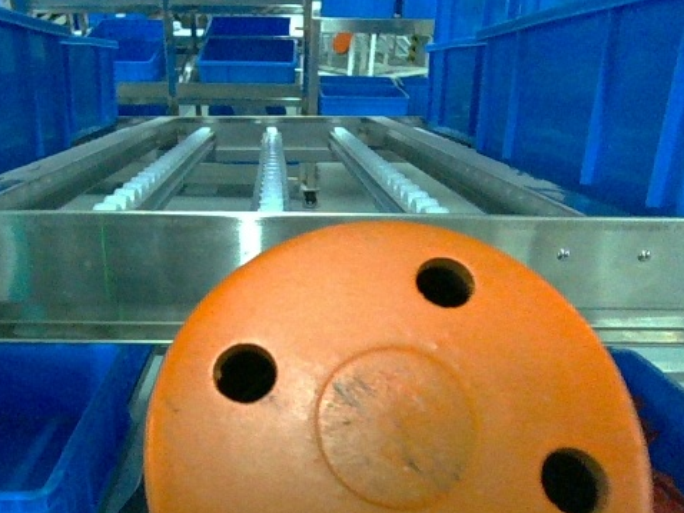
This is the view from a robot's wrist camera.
Q1. In the real world, how wide is the central disc at 394,429 (centimetres)? Leave out the unit.
A1. 1.9

